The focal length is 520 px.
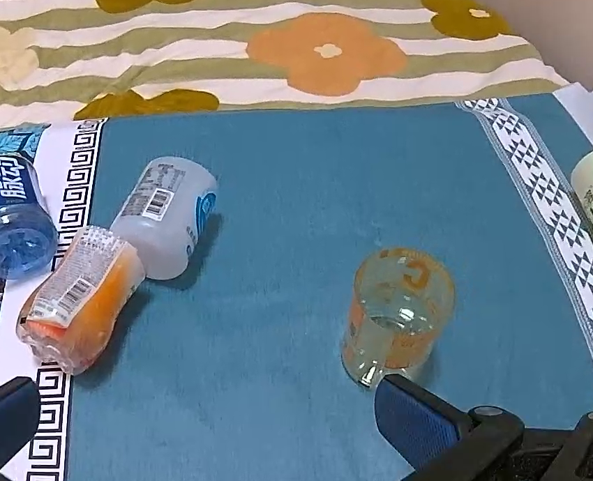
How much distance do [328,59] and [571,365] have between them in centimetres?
71.1

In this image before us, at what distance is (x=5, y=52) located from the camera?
2.990 feet

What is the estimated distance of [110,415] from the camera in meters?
0.307

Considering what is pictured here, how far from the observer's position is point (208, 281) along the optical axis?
379mm

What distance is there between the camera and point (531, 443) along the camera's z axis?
92 mm

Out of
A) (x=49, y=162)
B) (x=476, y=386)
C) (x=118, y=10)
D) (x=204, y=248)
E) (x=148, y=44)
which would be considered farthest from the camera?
(x=118, y=10)

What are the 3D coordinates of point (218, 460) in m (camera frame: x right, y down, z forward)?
(-0.045, 0.135, 0.297)

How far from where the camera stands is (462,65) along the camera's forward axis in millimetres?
918

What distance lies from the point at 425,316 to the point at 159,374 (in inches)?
6.90

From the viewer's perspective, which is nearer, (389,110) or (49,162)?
(49,162)

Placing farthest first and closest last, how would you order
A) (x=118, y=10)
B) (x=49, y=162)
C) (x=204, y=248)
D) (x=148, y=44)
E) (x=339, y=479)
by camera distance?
1. (x=118, y=10)
2. (x=148, y=44)
3. (x=49, y=162)
4. (x=204, y=248)
5. (x=339, y=479)

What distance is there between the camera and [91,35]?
944 mm

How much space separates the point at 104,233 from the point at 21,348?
0.351 feet

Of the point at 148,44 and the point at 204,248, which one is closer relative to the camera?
the point at 204,248

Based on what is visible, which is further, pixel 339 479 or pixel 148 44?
pixel 148 44

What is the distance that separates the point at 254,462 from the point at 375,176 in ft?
0.887

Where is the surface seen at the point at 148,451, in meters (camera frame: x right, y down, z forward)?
(-0.088, 0.131, 0.295)

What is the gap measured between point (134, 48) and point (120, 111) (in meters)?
0.194

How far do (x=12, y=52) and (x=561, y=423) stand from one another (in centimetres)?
110.1

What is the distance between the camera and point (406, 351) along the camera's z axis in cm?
29.5

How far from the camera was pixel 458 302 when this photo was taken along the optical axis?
0.386 metres

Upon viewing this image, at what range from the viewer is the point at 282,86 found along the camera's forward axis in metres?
0.854

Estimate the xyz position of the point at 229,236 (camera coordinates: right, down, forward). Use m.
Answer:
(-0.053, -0.003, 0.407)
